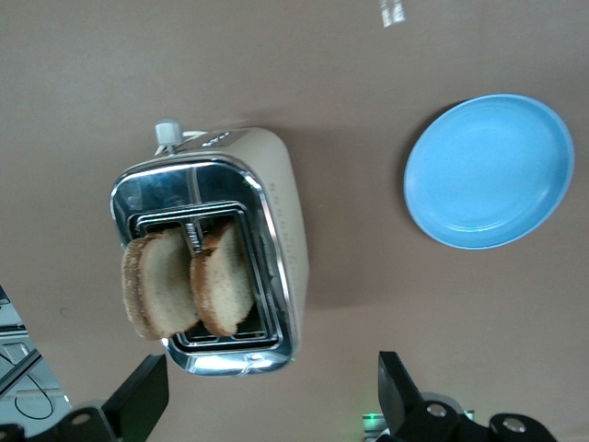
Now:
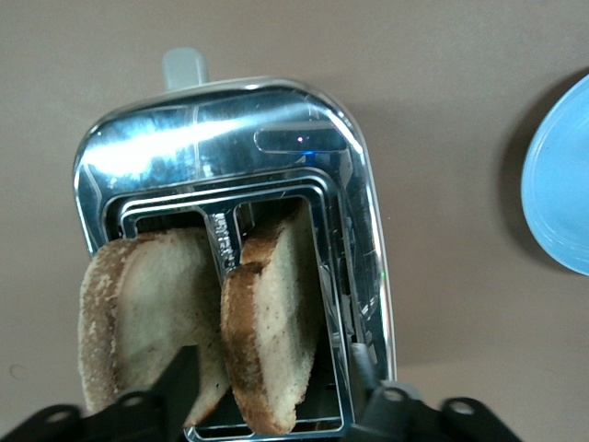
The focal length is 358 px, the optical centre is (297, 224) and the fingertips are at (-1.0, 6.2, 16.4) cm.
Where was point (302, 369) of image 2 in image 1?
[244, 305]
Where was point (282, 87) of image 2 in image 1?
[217, 161]
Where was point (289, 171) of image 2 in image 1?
[224, 202]
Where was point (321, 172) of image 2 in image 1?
[241, 202]
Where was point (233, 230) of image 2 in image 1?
[198, 231]
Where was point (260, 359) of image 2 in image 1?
[211, 297]
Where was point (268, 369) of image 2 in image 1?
[217, 302]
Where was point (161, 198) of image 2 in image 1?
[158, 214]
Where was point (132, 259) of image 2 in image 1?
[146, 249]
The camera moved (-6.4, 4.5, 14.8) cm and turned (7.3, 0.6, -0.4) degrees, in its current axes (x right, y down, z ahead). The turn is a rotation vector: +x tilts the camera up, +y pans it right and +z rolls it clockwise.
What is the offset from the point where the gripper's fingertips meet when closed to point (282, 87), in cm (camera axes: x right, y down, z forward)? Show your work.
In image 1: (217, 161)
Lens distortion: small
With the camera's turn undone = (217, 161) rotated by (-7.3, -0.6, 0.4) degrees = (214, 207)
Parallax in y = 207 − 87 = 120 px
Pixels from centre = 207 − 224 = -17 px
Depth = (focal length × move down − pixels from centre × move ahead) ÷ parallax = (358 × 4.5 − (-17) × 14.8) ÷ 120 = (1611 − (-251.6)) ÷ 120 = 1862.6 ÷ 120 = 15.5 cm
Right of the camera = (x − centre x) × depth ÷ focal length = (282 − 297) × 15.5 ÷ 358 = -0.6 cm
Down from the camera = (y − centre y) × depth ÷ focal length = (87 − 224) × 15.5 ÷ 358 = -5.9 cm
From the fingertips = (right, down, depth) − fingertips = (-0.6, -5.9, 15.5) − (-1.0, 6.2, 16.4) = (0.4, -12.1, -0.9) cm
Between the fingers? no
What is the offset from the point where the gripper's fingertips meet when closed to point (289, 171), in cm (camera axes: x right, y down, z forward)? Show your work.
In image 1: (224, 202)
Lens distortion: small
With the camera's turn undone = (224, 202) rotated by (-7.3, -0.6, 0.4) degrees = (220, 247)
Parallax in y = 247 − 171 = 76 px
Pixels from centre = 247 − 224 = 23 px
Depth = (focal length × move down − pixels from centre × move ahead) ÷ parallax = (358 × 4.5 − 23 × 14.8) ÷ 76 = (1611 − 340.4) ÷ 76 = 1270.6 ÷ 76 = 16.7 cm
Right of the camera = (x − centre x) × depth ÷ focal length = (289 − 297) × 16.7 ÷ 358 = -0.4 cm
Down from the camera = (y − centre y) × depth ÷ focal length = (171 − 224) × 16.7 ÷ 358 = -2.5 cm
From the fingertips = (right, down, depth) − fingertips = (-0.4, -2.5, 16.7) − (-1.0, 6.2, 16.4) = (0.6, -8.7, 0.3) cm
Between the fingers? no
